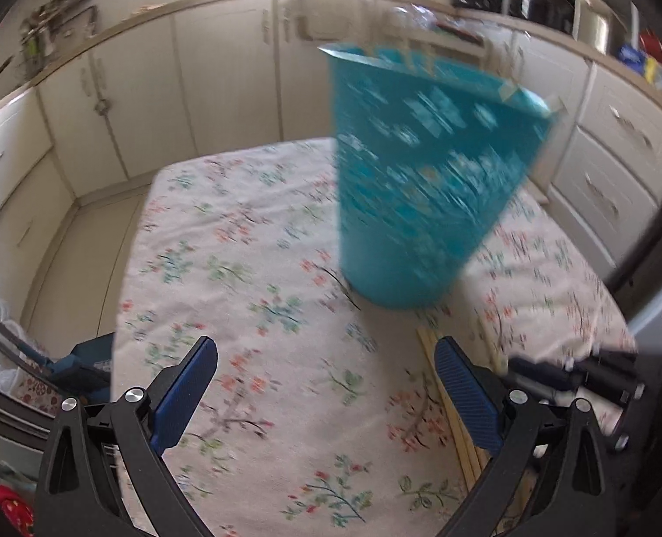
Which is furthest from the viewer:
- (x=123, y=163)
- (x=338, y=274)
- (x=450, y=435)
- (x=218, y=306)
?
(x=123, y=163)

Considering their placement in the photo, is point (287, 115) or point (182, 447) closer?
point (182, 447)

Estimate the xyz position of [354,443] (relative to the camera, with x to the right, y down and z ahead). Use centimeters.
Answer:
(1.4, 10.2, 13.3)

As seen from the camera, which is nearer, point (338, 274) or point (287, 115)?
point (338, 274)

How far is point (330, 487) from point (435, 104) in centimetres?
18.6

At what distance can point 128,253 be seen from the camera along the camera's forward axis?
76.0 centimetres

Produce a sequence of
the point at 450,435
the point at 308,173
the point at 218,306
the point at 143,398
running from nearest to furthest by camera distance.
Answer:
1. the point at 143,398
2. the point at 450,435
3. the point at 218,306
4. the point at 308,173

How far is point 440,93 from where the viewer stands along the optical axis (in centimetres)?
7.0

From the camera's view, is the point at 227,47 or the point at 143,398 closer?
the point at 143,398

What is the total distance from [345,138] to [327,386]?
0.460 feet

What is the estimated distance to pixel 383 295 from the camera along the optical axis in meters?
0.184

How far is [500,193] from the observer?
101mm

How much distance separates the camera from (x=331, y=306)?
0.193 meters

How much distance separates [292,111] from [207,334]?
102.0cm

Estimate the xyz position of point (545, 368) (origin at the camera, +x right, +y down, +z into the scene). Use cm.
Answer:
(14.1, 6.7, 12.6)

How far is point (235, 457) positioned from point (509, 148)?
203 millimetres

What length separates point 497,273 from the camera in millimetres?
216

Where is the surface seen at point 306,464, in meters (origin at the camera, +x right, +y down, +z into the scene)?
(-0.013, 0.111, 0.123)

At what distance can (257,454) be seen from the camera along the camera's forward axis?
125mm

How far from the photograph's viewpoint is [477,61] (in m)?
0.674

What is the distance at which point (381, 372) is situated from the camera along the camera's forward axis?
163 millimetres

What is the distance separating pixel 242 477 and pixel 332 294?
0.142 meters

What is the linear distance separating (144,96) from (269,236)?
1.007m
